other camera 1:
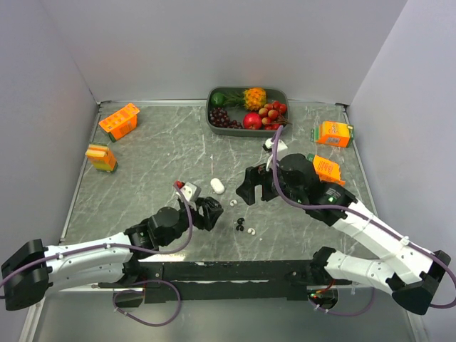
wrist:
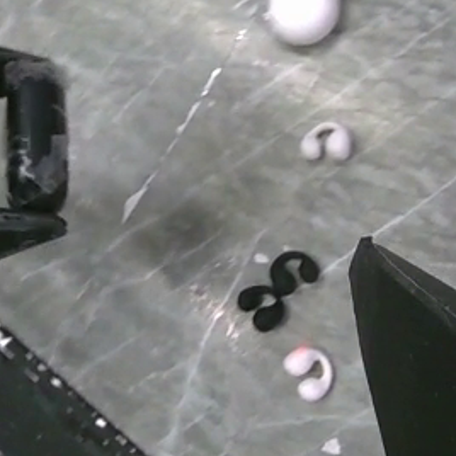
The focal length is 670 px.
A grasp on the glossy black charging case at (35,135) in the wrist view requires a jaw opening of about 0.023 metres.
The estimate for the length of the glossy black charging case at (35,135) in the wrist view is 0.062 metres.
